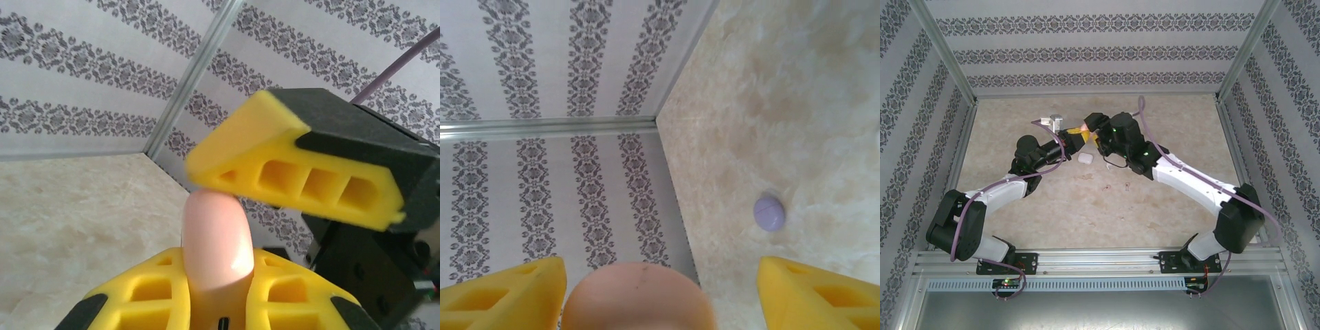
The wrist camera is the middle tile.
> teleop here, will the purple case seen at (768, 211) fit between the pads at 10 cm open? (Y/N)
Y.
